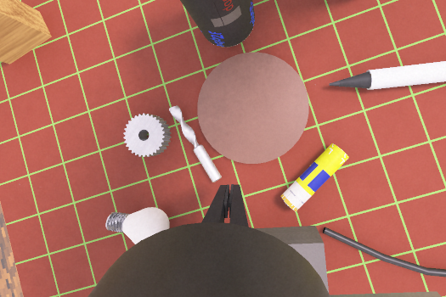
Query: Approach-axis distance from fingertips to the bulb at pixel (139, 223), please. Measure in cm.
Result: 3.4 cm forward.
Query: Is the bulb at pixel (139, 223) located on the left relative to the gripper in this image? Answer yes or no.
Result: yes
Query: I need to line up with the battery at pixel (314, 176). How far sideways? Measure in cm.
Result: My estimate is 6.8 cm right.
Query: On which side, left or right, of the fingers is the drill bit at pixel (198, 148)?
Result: Looks like left.
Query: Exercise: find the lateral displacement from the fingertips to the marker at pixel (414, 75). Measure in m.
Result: Roughly 0.148 m right for the marker at pixel (414, 75).
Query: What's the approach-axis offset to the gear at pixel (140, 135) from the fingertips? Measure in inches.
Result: Roughly 2.8 in ahead of the tips.
